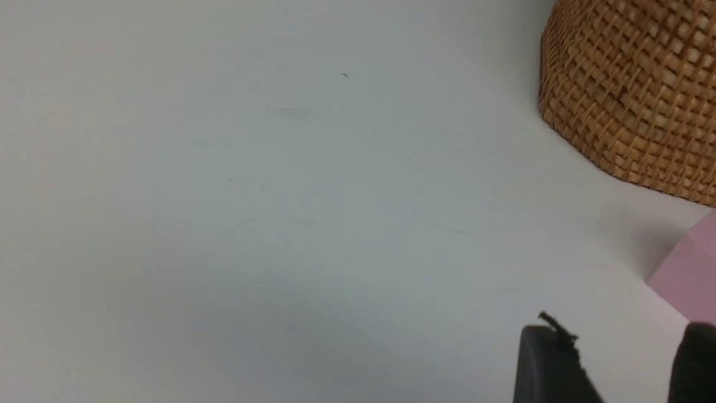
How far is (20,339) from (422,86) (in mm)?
249

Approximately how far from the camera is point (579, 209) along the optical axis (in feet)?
1.083

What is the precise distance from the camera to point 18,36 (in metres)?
0.329

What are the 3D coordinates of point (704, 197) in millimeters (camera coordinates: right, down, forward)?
(191, -2, 353)

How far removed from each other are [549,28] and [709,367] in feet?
1.188

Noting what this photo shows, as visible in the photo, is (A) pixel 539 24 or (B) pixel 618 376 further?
(A) pixel 539 24

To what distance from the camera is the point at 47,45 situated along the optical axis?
329 mm

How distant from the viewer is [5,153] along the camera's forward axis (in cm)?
27.2

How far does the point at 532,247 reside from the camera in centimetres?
30.2

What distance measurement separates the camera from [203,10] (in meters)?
0.385

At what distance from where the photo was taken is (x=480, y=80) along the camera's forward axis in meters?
0.398

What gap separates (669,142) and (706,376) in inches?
10.32

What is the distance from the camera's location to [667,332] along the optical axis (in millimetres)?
283

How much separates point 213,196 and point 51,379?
0.326 feet

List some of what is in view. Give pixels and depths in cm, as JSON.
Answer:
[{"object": "pink cube", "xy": [714, 275], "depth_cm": 27.6}]

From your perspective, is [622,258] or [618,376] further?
[622,258]

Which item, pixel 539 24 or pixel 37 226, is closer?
pixel 37 226

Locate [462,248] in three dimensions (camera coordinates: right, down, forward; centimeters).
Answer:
(4.8, 2.1, 29.2)
